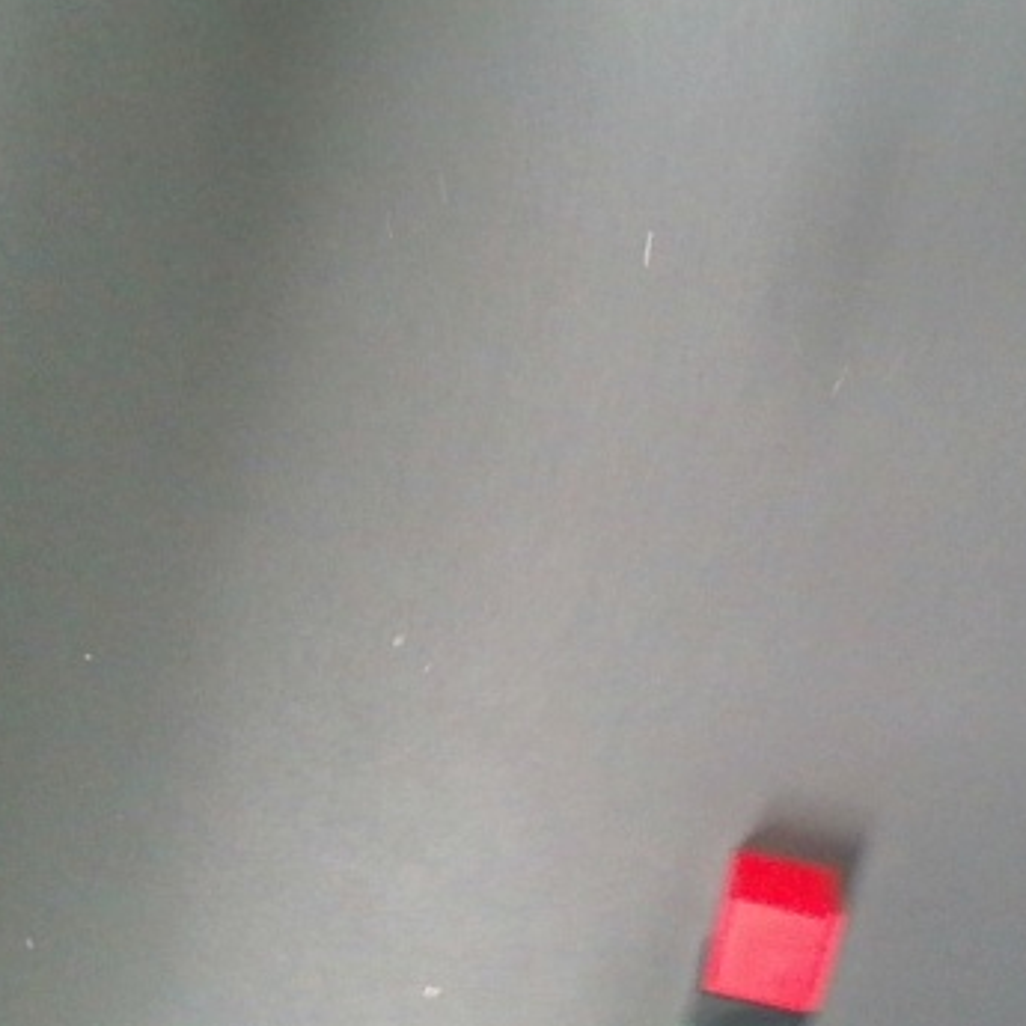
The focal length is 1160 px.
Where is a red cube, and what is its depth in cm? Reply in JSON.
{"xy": [780, 917], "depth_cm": 35.9}
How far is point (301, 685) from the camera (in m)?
0.376
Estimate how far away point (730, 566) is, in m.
0.363
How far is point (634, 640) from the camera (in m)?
0.370
